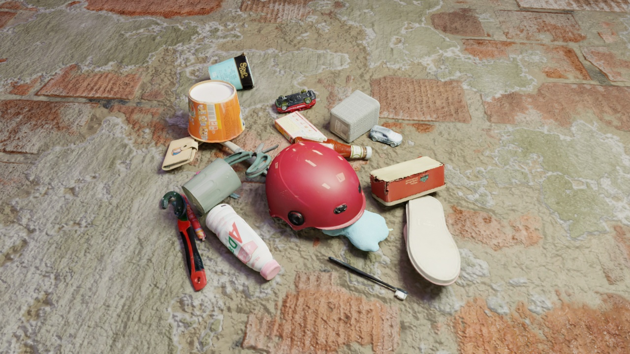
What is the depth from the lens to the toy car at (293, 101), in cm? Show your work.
Edge pixels: (275, 106), (316, 96)
Real span parallel to the image plane ≈ 12.2 cm
Span in pixels = sqrt((316 - 275)^2 + (106 - 96)^2) = 42 px
Focal length ≈ 450 px
Depth = focal length * real span / span in pixels = 450 * 12.2 / 42 = 130.7 cm
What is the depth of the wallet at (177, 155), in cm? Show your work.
Edge pixels: (161, 169), (198, 142)
Real span parallel to the image plane ≈ 11.5 cm
Span in pixels = sqrt((198 - 161)^2 + (169 - 142)^2) = 46 px
Depth = focal length * real span / span in pixels = 450 * 11.5 / 46 = 112.5 cm
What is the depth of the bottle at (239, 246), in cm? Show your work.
Edge pixels: (211, 209), (276, 275)
Real span parallel to the image plane ≈ 19.7 cm
Span in pixels = sqrt((276 - 211)^2 + (275 - 209)^2) = 93 px
Depth = focal length * real span / span in pixels = 450 * 19.7 / 93 = 95.3 cm
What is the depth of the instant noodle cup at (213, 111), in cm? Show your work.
Edge pixels: (215, 79), (215, 142)
Real span parallel to the image plane ≈ 16.4 cm
Span in pixels = 142 - 79 = 63 px
Depth = focal length * real span / span in pixels = 450 * 16.4 / 63 = 117.1 cm
